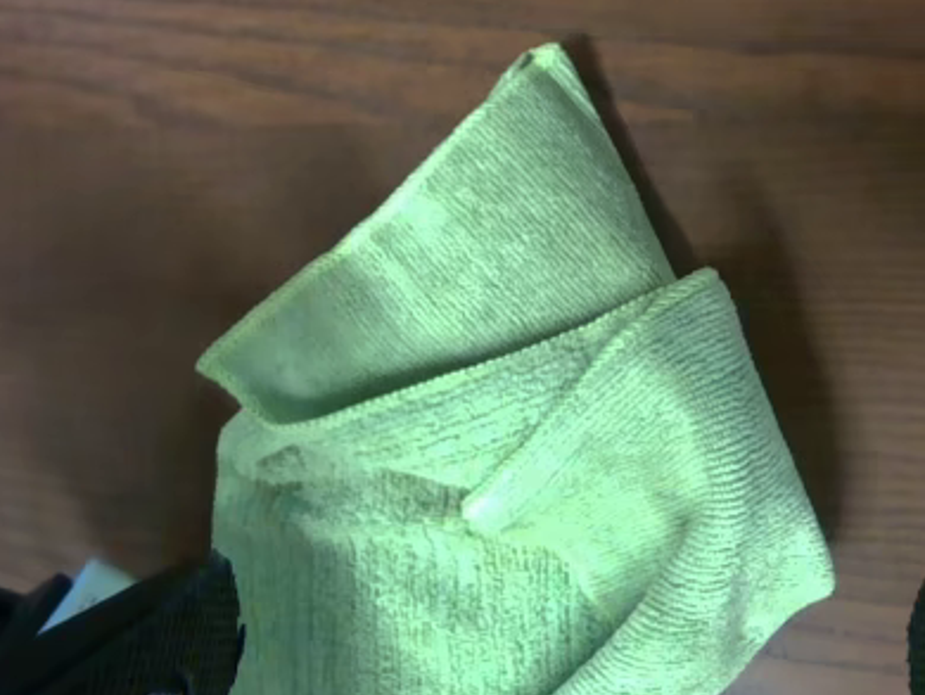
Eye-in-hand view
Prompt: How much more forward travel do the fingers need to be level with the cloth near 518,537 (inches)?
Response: 4.8 in

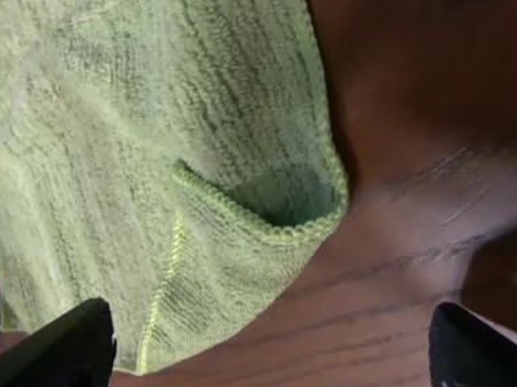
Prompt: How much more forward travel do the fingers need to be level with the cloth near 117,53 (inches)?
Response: 3.1 in

